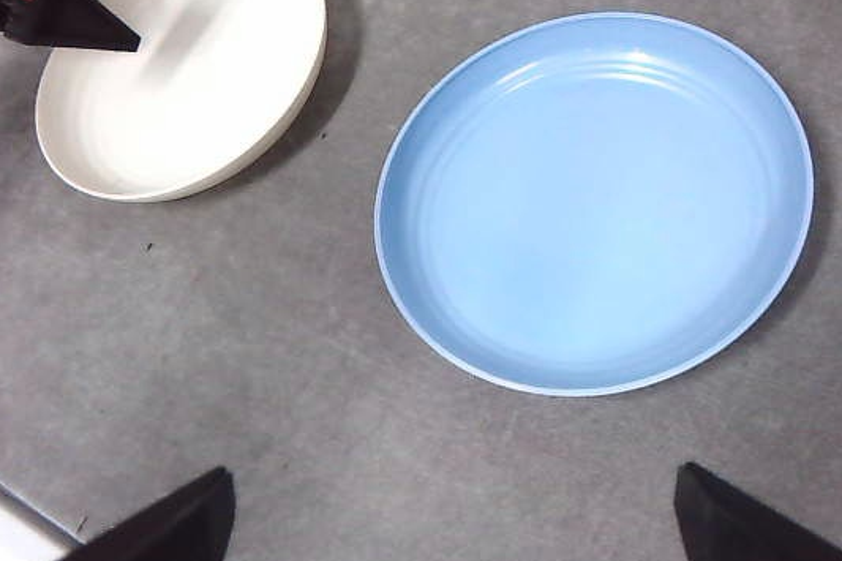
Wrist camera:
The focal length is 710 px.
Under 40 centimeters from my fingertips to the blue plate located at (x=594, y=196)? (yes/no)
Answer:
yes
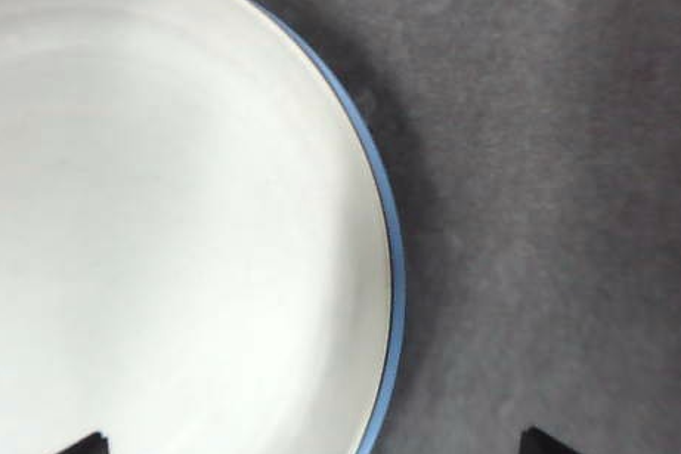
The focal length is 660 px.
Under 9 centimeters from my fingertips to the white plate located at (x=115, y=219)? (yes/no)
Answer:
no
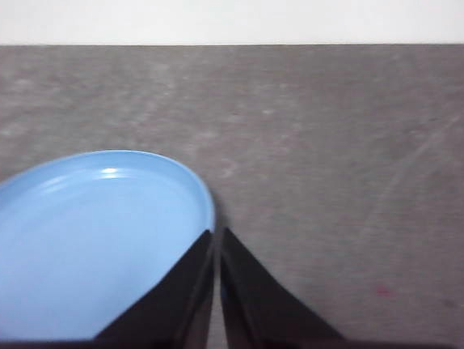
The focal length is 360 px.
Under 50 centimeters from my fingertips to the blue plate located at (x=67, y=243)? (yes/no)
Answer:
yes
